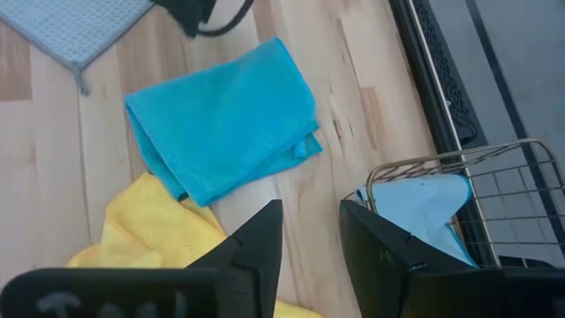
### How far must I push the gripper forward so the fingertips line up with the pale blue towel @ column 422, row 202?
18.1 centimetres

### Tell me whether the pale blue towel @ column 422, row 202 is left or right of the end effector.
right

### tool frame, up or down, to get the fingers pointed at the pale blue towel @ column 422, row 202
down

